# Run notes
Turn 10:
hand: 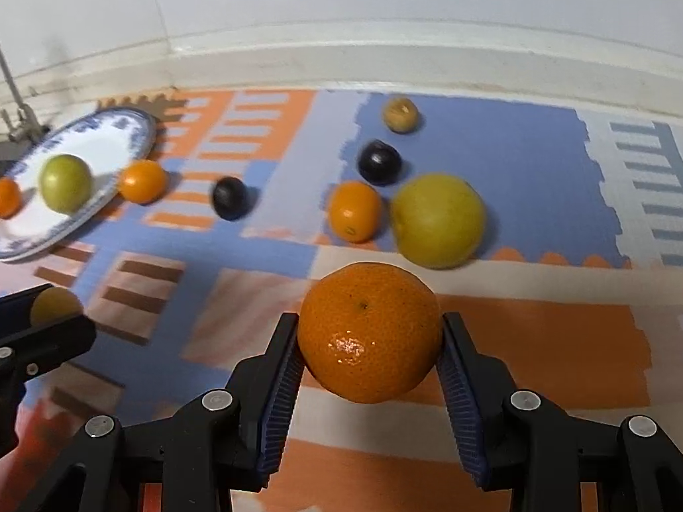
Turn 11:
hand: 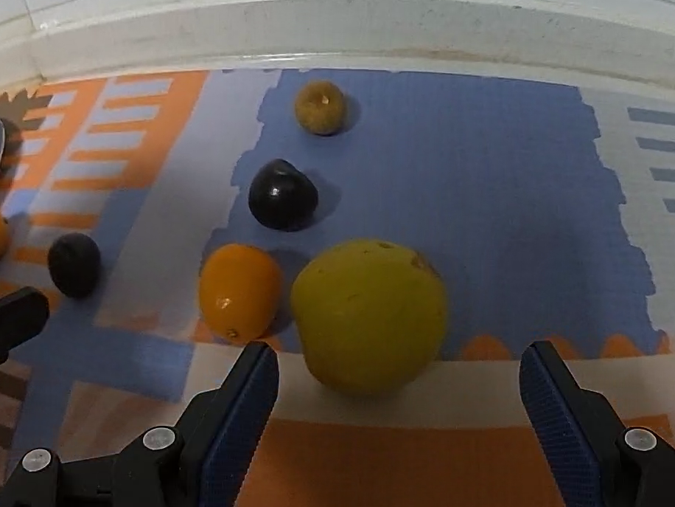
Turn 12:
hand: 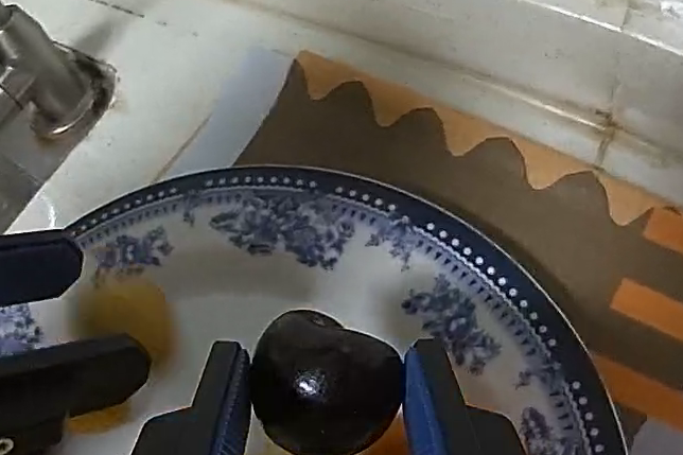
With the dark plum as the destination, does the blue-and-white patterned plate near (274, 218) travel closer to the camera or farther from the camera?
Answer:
Closer
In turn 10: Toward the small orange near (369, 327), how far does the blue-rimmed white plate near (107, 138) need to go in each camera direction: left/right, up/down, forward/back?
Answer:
268 millimetres to the right; 105 millimetres down; 253 millimetres back
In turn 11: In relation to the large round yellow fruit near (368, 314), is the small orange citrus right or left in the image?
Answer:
Left
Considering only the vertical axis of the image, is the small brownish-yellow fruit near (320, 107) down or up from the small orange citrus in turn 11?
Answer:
Up
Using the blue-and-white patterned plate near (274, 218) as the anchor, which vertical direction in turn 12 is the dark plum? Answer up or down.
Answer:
Down
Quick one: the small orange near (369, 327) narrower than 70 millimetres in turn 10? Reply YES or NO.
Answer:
YES
